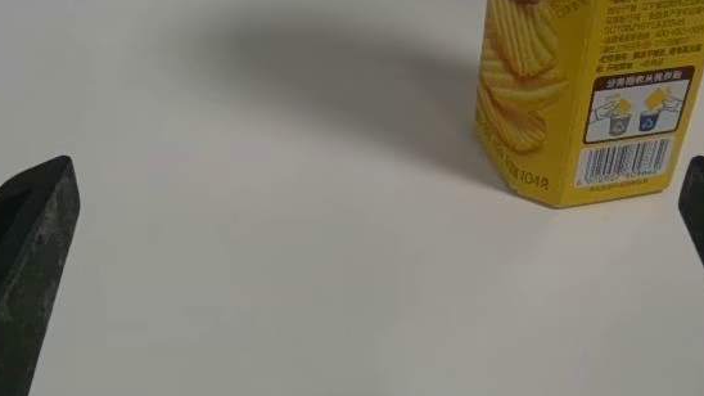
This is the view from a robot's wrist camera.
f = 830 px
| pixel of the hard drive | not in this picture |
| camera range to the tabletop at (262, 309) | 24.8 cm |
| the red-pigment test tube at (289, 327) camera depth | no red-pigment test tube visible |
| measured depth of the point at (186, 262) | 26.2 cm |
